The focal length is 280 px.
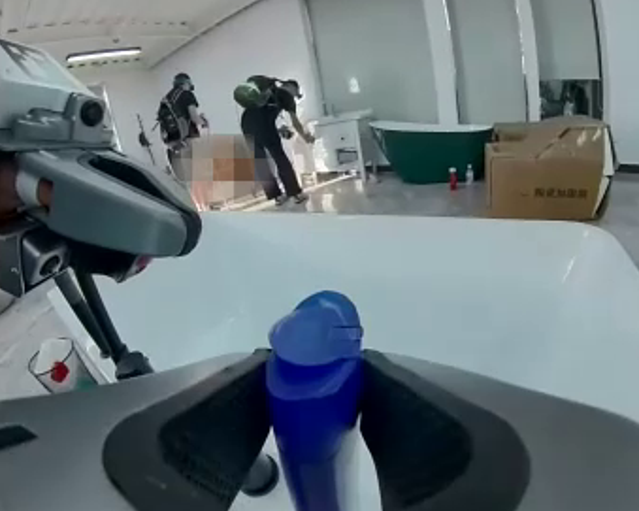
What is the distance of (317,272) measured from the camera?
94.7 centimetres

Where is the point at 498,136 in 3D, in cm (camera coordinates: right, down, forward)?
(165.6, -104.4, 221.4)

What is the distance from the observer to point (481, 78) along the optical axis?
2609 millimetres

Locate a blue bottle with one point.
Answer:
[315, 417]

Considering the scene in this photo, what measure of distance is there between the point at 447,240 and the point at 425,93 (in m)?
3.116

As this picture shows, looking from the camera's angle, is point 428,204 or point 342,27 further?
point 342,27

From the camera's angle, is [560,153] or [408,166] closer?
[560,153]

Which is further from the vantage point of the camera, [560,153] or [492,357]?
[560,153]

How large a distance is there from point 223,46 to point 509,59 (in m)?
4.237

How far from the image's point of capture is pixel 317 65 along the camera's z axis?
11.136ft

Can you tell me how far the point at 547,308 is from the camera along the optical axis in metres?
0.596

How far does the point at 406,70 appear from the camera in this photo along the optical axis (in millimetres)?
2948

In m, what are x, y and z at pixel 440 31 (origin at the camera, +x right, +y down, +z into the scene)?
(1.389, -2.484, 2.474)

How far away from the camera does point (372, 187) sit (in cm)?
310.9

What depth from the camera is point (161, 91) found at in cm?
508.6

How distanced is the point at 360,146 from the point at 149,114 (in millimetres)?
4894

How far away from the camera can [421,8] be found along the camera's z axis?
8.016 ft

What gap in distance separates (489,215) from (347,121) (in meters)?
1.935
